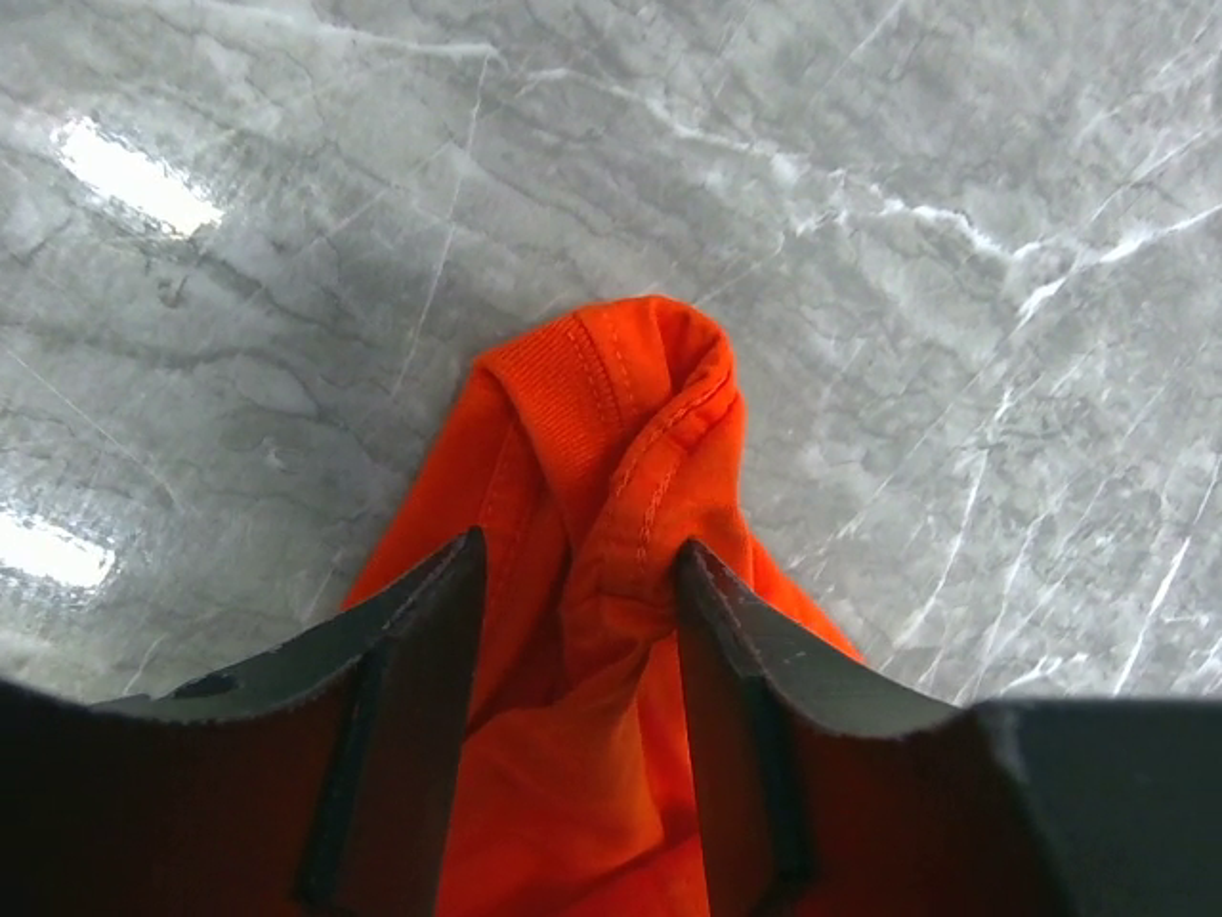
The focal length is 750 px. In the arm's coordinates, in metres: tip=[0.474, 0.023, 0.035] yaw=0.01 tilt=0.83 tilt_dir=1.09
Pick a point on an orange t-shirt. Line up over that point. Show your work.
Orange t-shirt: pixel (602, 430)
Where the gripper would land: (578, 552)
Gap right in the picture ≈ 0.005 m
Gap up in the picture ≈ 0.024 m
Picture right, in the arm's axes = (cos(yaw), sin(yaw)) = (cos(0.01), sin(0.01)) = (1.000, 0.010)
Picture up, in the arm's axes = (-sin(yaw), cos(yaw)) = (-0.010, 1.000)
Move = gap right × picture right + gap up × picture up = 0.005 × (1.000, 0.010) + 0.024 × (-0.010, 1.000) = (0.005, 0.024) m
Goal = tip + move = (0.474, 0.023) + (0.005, 0.024) = (0.479, 0.047) m
Distance to move = √(0.005² + 0.024²) = 0.025 m
Already lined up (within 0.02 m)? 0.025 ≥ 0.02, so no
